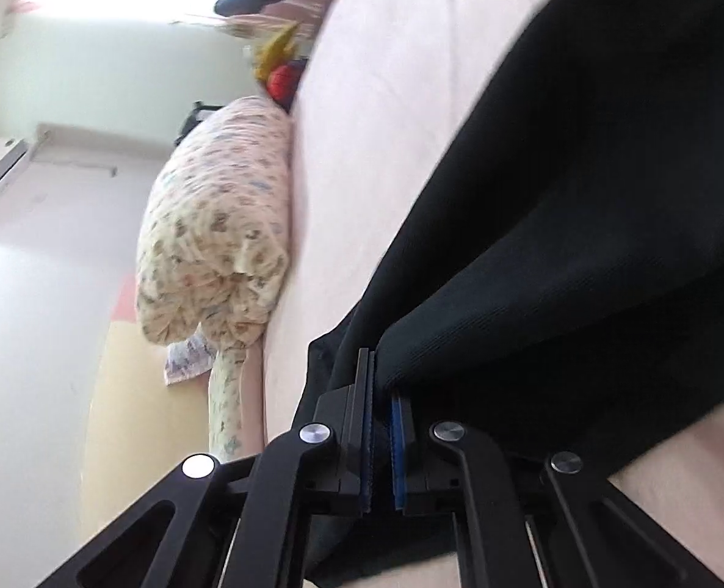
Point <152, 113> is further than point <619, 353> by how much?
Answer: Roughly 6.2ft
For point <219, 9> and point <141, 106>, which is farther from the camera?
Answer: Point <141, 106>
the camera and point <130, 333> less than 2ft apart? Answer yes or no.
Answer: No
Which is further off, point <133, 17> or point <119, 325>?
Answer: Point <133, 17>
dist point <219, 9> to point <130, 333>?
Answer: Roughly 4.4ft
